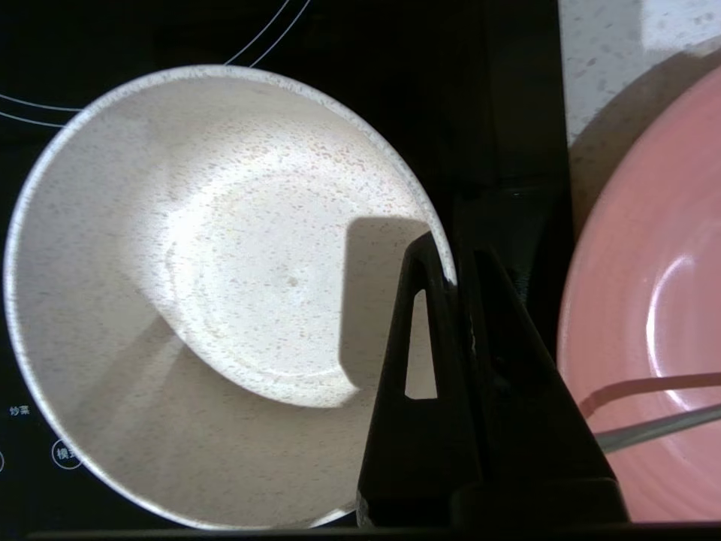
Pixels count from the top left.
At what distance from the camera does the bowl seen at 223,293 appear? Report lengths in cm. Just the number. 17.7
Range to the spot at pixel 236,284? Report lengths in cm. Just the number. 17.7
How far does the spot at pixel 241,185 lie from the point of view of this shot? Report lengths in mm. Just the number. 168
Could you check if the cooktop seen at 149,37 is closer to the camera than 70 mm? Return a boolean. false
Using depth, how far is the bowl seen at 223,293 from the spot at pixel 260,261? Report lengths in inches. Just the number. 0.7
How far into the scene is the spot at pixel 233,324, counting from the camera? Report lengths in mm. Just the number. 178
